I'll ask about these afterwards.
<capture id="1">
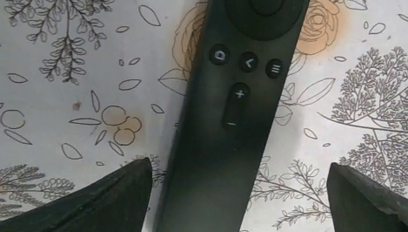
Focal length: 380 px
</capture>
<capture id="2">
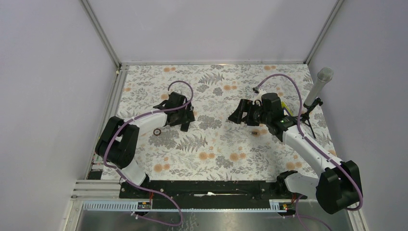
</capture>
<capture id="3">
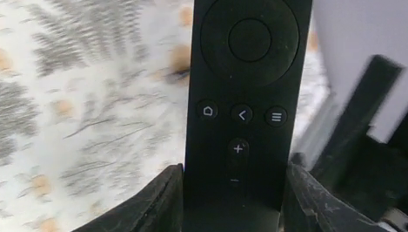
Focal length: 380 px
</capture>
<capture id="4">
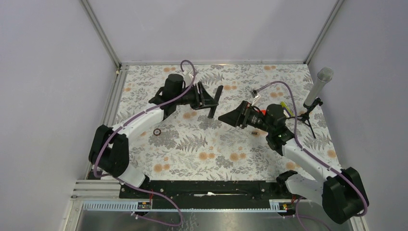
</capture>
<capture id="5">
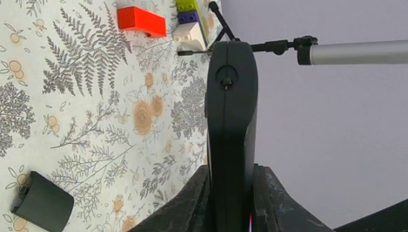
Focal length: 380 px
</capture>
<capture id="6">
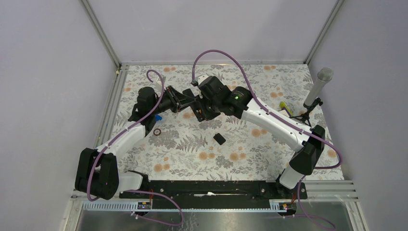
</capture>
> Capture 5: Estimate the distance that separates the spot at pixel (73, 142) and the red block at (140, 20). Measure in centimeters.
Estimated: 17.4 cm.
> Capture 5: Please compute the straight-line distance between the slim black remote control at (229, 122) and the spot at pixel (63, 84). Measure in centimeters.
They're about 32.5 cm apart.
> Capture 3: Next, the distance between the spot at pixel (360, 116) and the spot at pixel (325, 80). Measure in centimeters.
It comes to 55.4 cm.
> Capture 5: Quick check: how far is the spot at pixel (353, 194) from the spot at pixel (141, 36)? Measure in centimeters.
Estimated: 59.7 cm.
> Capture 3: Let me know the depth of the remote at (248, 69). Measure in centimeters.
About 12.6 cm from the camera.
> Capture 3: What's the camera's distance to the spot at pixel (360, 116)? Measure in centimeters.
It's roughly 22.2 cm from the lens.
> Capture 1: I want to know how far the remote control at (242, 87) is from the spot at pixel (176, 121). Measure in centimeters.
About 3.3 cm, straight-line.
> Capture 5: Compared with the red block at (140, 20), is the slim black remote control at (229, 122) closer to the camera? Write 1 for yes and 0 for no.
1
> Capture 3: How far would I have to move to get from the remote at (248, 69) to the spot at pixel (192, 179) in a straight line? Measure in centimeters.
Approximately 4.6 cm.
